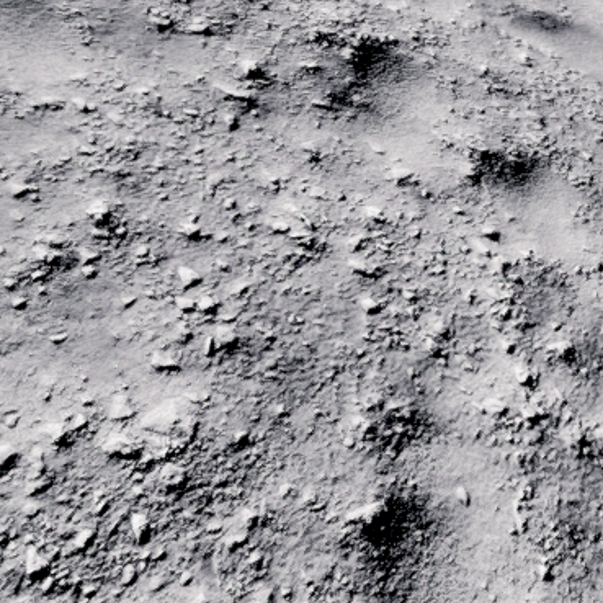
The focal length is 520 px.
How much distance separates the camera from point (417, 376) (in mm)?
2052

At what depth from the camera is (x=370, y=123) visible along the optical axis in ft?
9.66

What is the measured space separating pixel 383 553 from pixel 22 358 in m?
1.28

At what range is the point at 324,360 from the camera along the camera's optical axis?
1.95 m

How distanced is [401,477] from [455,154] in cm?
198

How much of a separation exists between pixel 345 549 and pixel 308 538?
125mm

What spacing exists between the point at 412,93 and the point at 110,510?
9.34 feet

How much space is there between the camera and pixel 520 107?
365 cm

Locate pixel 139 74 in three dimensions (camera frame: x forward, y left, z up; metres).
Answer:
(2.52, 0.76, 1.03)

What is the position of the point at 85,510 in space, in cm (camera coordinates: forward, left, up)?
(136, 60, -59)

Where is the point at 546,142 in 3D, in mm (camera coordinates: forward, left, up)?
(3504, -1510, 957)

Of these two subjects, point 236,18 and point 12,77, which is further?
point 236,18

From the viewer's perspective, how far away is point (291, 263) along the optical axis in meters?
2.17

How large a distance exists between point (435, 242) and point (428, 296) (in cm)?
35

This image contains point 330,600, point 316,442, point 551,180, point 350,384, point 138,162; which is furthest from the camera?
point 551,180

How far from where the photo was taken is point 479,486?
185 centimetres

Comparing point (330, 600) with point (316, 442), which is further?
point (316, 442)

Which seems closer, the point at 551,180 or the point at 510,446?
the point at 510,446

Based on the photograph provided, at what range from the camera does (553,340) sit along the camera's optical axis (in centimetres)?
244

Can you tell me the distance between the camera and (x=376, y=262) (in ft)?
7.72

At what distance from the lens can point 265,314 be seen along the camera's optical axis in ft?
6.49

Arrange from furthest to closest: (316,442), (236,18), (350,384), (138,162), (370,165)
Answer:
(236,18) → (370,165) → (138,162) → (350,384) → (316,442)

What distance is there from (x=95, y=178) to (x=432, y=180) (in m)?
1.68
